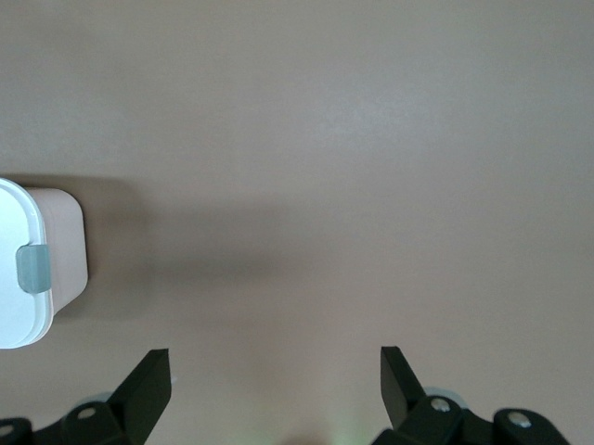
Can you tell how far the box is from the camera, in centimeters?
Answer: About 46.5cm.
